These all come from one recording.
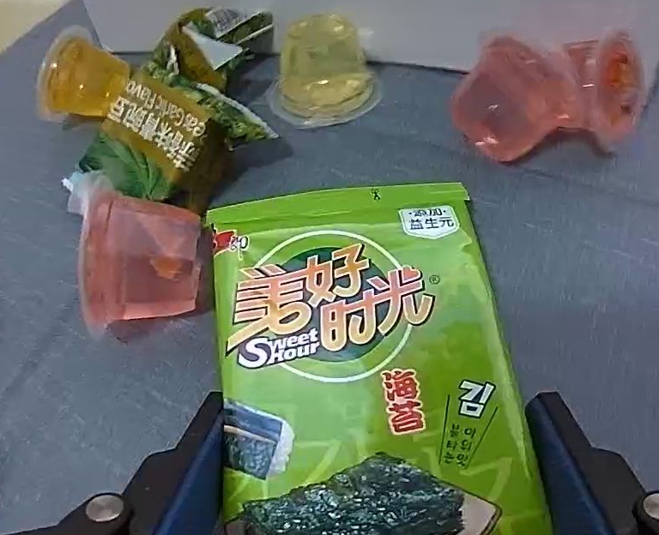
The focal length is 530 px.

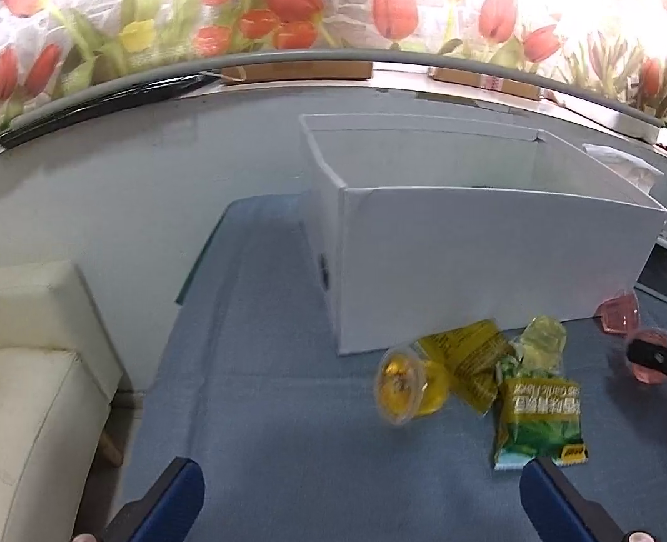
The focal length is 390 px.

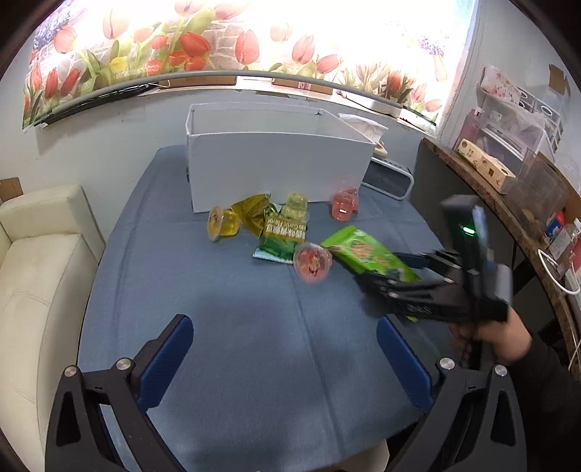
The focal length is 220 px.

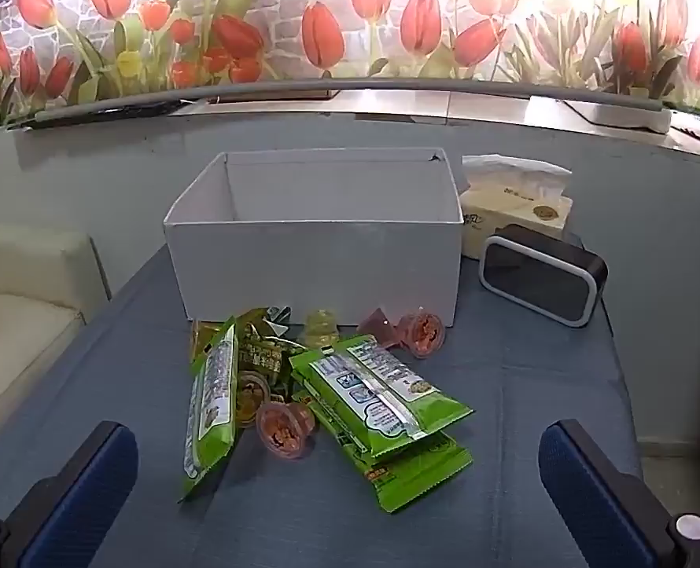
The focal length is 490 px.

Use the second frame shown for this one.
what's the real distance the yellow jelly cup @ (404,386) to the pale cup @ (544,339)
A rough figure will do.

approx. 12 cm

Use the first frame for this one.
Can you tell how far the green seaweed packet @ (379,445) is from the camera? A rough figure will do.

approx. 10 cm

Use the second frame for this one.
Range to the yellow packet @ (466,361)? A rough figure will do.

approx. 23 cm

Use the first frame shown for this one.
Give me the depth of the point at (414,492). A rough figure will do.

approx. 10 cm

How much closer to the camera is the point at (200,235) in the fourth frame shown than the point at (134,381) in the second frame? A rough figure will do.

39 cm

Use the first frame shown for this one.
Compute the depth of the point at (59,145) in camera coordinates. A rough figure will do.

approx. 22 cm

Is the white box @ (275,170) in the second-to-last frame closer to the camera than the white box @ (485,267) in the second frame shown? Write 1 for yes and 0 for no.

0

